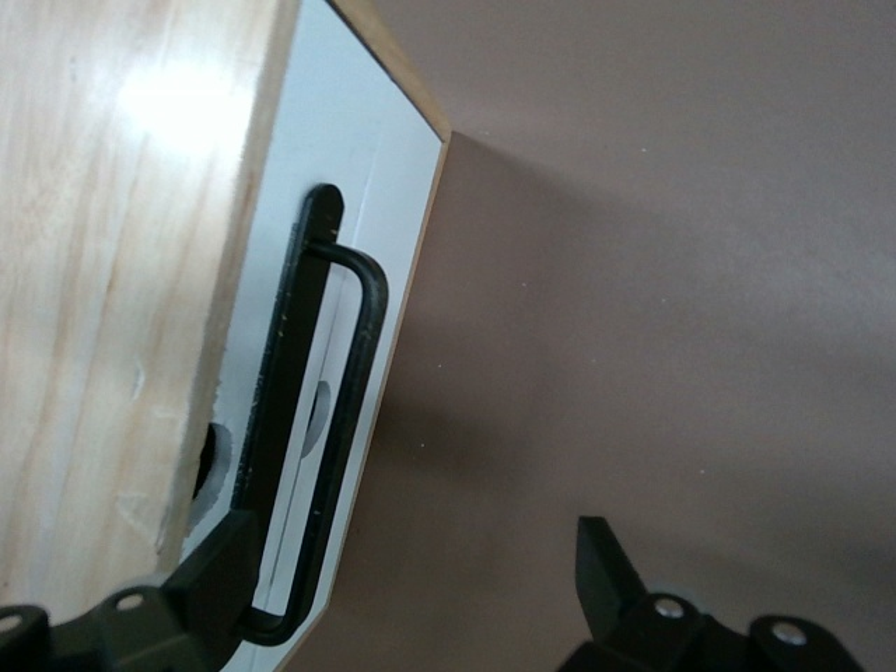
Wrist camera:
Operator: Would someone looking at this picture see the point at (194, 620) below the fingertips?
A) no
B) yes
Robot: B) yes
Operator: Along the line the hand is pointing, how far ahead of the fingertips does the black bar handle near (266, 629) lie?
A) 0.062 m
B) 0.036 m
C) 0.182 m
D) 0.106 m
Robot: B) 0.036 m
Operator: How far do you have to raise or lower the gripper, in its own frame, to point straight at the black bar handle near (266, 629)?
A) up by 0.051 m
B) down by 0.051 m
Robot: B) down by 0.051 m
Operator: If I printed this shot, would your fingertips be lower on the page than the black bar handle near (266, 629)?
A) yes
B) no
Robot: B) no
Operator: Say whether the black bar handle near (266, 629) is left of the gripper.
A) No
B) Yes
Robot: B) Yes
